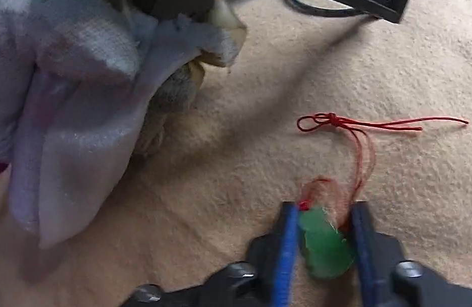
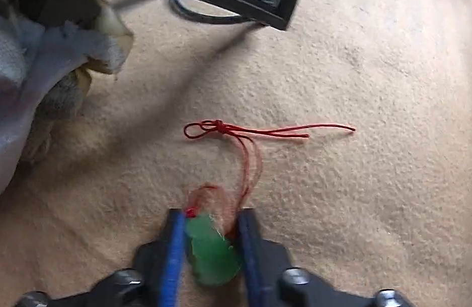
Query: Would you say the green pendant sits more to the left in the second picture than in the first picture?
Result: yes
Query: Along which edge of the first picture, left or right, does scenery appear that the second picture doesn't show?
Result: left
